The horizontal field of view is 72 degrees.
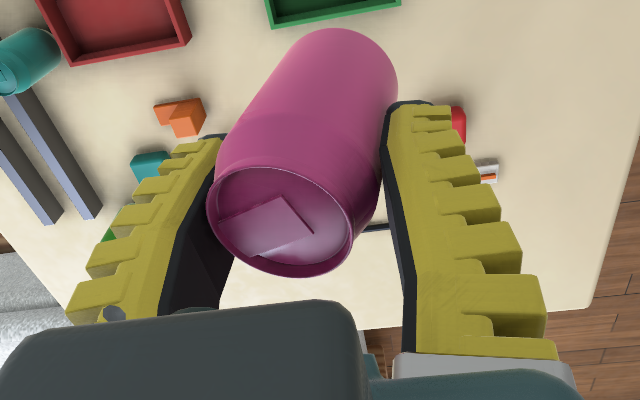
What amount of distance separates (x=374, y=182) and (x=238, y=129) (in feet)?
0.122

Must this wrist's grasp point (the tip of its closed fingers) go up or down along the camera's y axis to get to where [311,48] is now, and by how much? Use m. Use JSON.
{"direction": "up", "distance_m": 0.037}

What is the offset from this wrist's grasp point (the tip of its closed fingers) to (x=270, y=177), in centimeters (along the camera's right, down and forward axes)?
(-1.0, 0.6, -3.8)

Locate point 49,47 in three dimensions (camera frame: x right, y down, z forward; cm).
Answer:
(-28.1, -15.9, 45.9)

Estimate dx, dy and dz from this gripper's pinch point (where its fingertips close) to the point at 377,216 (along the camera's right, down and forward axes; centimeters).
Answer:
(8.3, 3.5, 48.2)

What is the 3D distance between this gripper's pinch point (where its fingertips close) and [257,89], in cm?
39.4

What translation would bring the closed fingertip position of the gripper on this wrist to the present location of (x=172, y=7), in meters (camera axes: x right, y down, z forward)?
(-0.142, -0.177, 0.289)

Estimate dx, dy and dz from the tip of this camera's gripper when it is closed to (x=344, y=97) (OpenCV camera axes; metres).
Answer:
(0.009, -0.016, -0.023)

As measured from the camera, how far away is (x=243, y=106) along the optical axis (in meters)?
0.525

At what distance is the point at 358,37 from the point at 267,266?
83 mm

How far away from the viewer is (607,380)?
2.270m

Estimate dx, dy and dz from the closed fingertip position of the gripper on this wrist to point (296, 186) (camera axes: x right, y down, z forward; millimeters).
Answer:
(-3, 8, -38)

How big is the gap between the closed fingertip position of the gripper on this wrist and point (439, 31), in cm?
38.8

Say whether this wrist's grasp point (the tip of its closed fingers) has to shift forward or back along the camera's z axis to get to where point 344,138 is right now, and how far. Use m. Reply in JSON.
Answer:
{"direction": "back", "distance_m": 0.035}

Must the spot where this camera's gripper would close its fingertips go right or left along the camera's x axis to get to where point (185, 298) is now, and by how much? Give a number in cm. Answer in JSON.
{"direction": "left", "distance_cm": 2.7}

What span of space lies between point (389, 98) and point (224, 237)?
6.9cm

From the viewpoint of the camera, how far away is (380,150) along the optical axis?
0.385 feet

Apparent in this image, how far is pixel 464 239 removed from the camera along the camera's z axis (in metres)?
0.082

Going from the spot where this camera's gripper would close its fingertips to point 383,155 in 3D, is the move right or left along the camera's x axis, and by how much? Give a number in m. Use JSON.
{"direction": "right", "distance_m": 0.019}

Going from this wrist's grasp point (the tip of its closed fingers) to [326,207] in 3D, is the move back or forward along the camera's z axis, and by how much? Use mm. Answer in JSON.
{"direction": "back", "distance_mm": 36}
